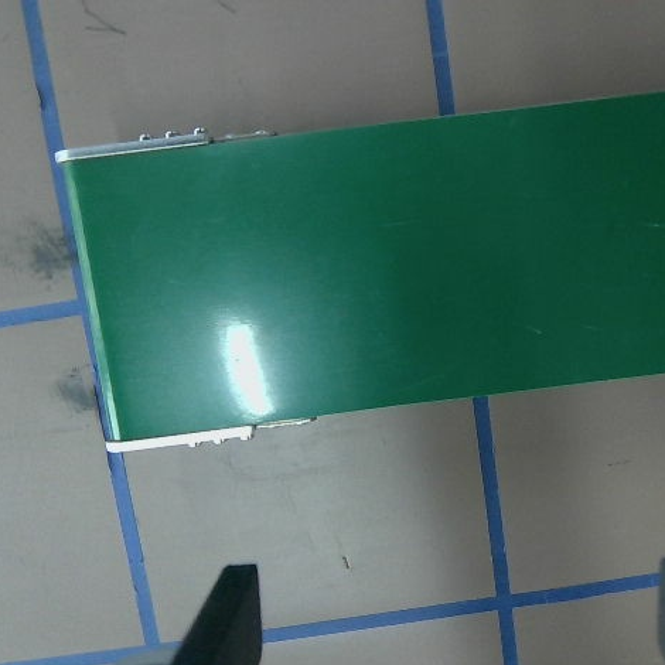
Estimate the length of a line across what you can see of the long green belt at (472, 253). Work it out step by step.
Physical size: about 14.9 cm
Opposite edges: (457, 116), (489, 392)
Size in the image = sqrt((489 - 457)^2 + (392 - 116)^2) = 278 px
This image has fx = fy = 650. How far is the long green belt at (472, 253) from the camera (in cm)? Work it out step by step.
Distance from the camera = focal length * physical size / size in the image = 650 * 14.9 / 278 = 34.8 cm
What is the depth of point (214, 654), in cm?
11.1
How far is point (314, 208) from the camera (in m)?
0.349
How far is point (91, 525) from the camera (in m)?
0.432
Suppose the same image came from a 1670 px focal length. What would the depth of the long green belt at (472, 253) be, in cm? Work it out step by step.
Distance from the camera = focal length * physical size / size in the image = 1670 * 14.9 / 278 = 89.5 cm
